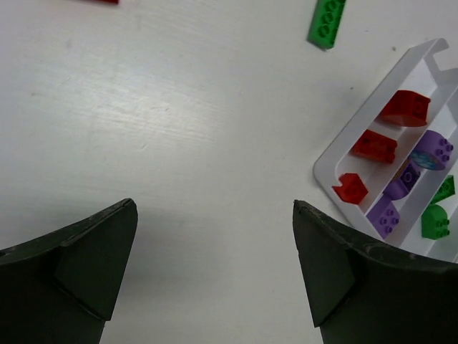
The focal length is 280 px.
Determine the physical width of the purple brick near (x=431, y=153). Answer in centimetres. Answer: 4.6 centimetres.
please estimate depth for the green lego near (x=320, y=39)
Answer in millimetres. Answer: 326 millimetres.
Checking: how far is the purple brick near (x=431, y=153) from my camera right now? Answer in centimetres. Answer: 37.2 centimetres.
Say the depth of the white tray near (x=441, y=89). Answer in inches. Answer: 16.4 inches.
